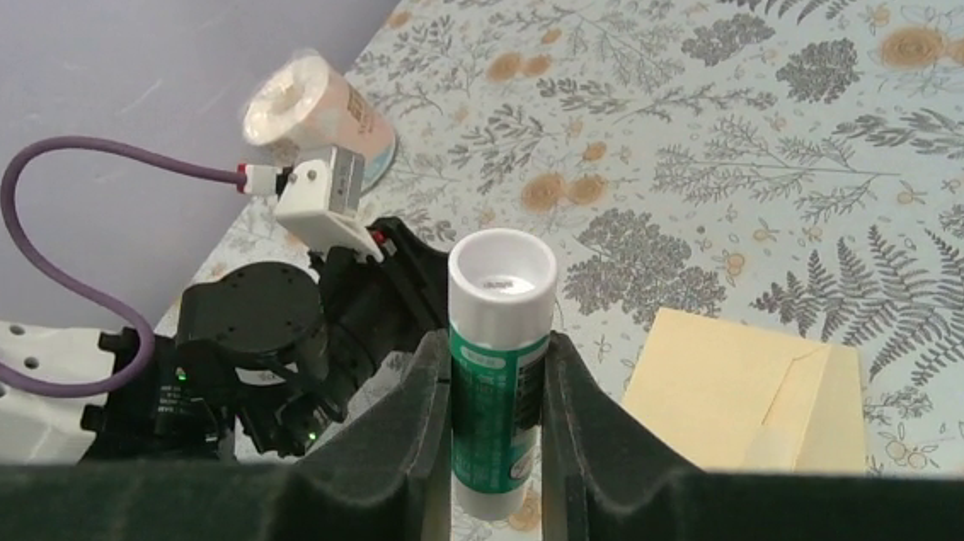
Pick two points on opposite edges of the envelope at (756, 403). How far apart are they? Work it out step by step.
Physical size ≈ 13.6 cm
Edge pixels: (632, 377), (862, 426)
Size in the image = √((862 - 632)² + (426 - 377)²) = 235 px
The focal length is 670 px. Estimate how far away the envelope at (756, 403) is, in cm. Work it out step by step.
Depth = focal length · physical size / size in the image = 670 · 13.6 / 235 = 38.8 cm
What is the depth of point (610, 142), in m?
0.555
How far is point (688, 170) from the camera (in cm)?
50.3
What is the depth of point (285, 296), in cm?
33.9
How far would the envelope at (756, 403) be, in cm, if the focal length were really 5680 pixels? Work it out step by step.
Depth = focal length · physical size / size in the image = 5680 · 13.6 / 235 = 328.7 cm
